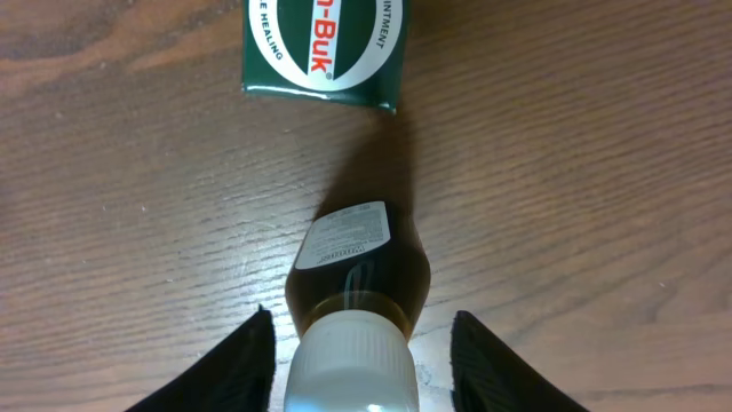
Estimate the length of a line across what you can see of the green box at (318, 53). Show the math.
Real size ~ 6.0 cm
Endpoints: (244, 53), (403, 55)
Size in pixels = sqrt((403 - 244)**2 + (55 - 53)**2) = 159 px
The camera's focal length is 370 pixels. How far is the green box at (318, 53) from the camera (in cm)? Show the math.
Distance = focal length * real size / size in pixels = 370 * 6.0 / 159 = 14.0 cm
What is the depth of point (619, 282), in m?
0.191
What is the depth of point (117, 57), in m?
0.165
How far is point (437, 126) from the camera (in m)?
0.171
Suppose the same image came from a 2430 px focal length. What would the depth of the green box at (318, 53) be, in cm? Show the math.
Distance = focal length * real size / size in pixels = 2430 * 6.0 / 159 = 91.7 cm
